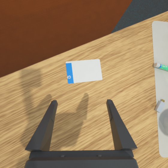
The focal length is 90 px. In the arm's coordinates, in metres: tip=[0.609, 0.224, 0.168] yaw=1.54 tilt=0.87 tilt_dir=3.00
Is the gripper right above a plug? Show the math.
Plug: at (160, 106)
Where the gripper would land, going straight down: (78, 97)
Error right in the picture ≈ 0.210 m
Error up in the picture ≈ -0.027 m
Picture right, in the arm's axes = (cos(yaw), sin(yaw)) = (cos(1.54), sin(1.54)) = (0.031, 1.000)
Picture up, in the arm's axes = (-sin(yaw), cos(yaw)) = (-1.000, 0.031)
Move = error right * picture right + error up * picture up = 0.210 * (0.031, 1.000) + (-0.027) * (-1.000, 0.031) = (0.034, 0.209) m
Target = tip + move = (0.609, 0.224) + (0.034, 0.209) = (0.643, 0.433) m
Distance to move = sqrt(0.034^2 + 0.209^2) = 0.212 m
Lined up (within 0.02 m)? 0.212 >= 0.02, so no
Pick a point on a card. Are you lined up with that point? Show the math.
Card: at (83, 71)
Where the gripper would land, going straight down: (78, 97)
Error right in the picture ≈ 0.013 m
Error up in the picture ≈ 0.064 m
Picture right, in the arm's axes = (cos(yaw), sin(yaw)) = (cos(1.54), sin(1.54)) = (0.031, 1.000)
Picture up, in the arm's axes = (-sin(yaw), cos(yaw)) = (-1.000, 0.031)
Move = error right * picture right + error up * picture up = 0.013 * (0.031, 1.000) + 0.064 * (-1.000, 0.031) = (-0.064, 0.015) m
Target = tip + move = (0.609, 0.224) + (-0.064, 0.015) = (0.545, 0.239) m
Distance to move = sqrt((-0.064)^2 + 0.015^2) = 0.066 m
Lined up (within 0.02 m)? 0.066 >= 0.02, so no
